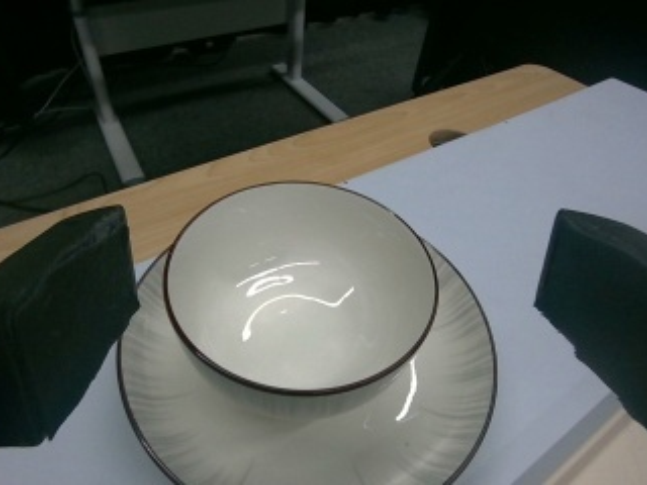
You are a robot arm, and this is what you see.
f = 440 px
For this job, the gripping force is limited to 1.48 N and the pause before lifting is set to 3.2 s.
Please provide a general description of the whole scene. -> A pale bowl with a dark rim sits on a matching plate, between two dark gripper fingers. The dishes are on a white surface laid over a tabletop. Behind the table, the pale legs of another piece of furniture stand on a dark floor.
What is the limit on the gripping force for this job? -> The gripping force is limited to 1.48 N.
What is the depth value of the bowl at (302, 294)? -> About 24.7 centimeters
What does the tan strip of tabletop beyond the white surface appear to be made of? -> Wood or wood-effect laminate.
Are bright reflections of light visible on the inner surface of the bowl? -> Yes, they are visible.
